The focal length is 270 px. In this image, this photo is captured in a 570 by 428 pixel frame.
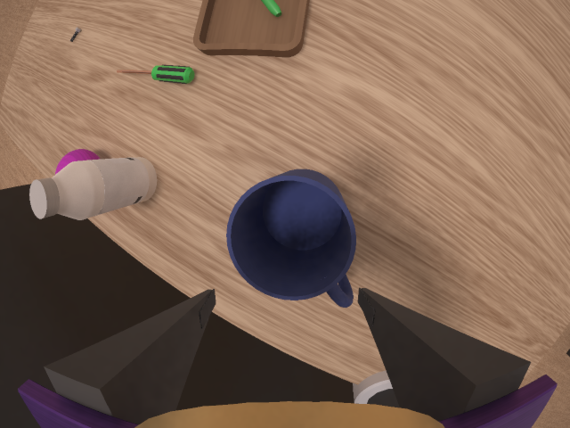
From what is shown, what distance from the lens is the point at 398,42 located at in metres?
0.20

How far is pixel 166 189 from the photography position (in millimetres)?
269

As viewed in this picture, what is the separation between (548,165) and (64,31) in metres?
0.70

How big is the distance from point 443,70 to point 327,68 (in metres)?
0.12

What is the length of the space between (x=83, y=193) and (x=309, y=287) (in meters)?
0.19

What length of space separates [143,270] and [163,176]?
0.37m

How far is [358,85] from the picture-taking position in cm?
22.1

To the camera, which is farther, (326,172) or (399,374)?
(326,172)

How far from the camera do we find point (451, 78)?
0.20m

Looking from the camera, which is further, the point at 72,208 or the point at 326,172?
the point at 326,172

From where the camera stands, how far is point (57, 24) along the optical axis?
0.801ft

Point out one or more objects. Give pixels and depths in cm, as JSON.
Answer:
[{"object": "bottle", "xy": [93, 187], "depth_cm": 17.6}, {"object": "screwdriver", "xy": [167, 73], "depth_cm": 22.5}, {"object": "tray", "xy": [250, 28], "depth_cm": 21.8}, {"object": "mug", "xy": [294, 237], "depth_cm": 25.5}, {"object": "bolt", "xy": [76, 34], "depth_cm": 23.9}]

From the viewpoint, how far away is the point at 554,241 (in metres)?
0.21

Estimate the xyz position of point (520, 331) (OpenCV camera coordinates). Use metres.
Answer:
(0.330, 0.164, 0.243)

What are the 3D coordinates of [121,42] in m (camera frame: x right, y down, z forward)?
(-0.204, -0.214, 0.240)

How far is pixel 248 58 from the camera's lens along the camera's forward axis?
0.23 meters

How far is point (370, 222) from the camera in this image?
24.6 cm

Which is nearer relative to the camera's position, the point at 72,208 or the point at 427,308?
the point at 72,208
